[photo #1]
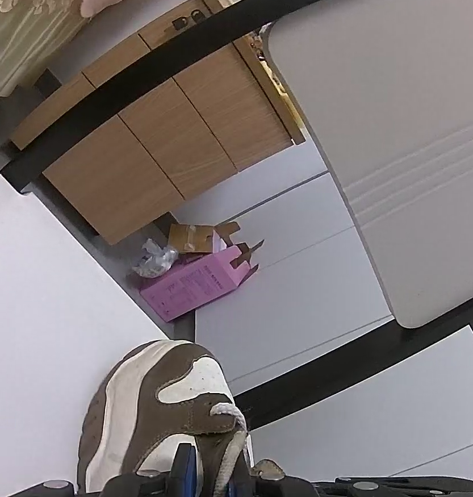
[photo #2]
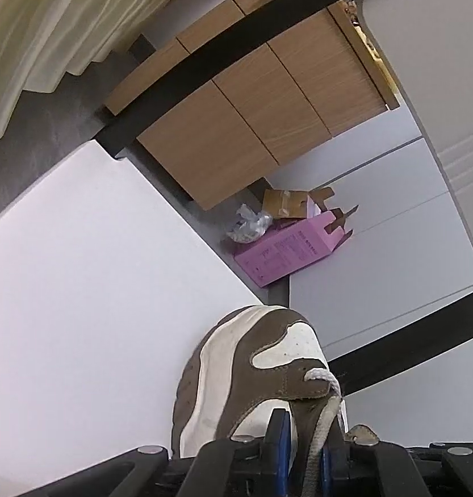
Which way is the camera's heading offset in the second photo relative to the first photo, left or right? Left
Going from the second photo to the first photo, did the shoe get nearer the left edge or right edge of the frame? Left edge
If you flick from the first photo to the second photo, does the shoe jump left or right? Right
